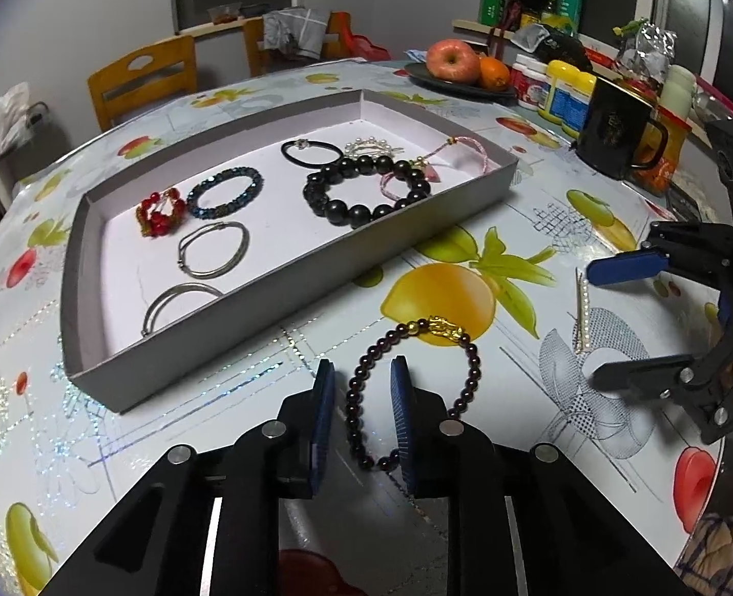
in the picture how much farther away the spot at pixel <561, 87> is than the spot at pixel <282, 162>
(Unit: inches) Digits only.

4.0

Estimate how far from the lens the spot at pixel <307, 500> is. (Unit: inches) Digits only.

3.9

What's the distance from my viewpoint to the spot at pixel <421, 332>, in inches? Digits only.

5.8

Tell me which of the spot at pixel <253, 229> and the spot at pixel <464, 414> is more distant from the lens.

spot at pixel <253, 229>

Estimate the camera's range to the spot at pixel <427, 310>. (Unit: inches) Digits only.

6.2

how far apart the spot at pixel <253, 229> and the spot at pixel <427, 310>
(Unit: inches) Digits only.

4.7

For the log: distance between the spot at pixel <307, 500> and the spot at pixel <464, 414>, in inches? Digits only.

2.9

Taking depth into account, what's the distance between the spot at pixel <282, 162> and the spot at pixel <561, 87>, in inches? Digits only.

17.8

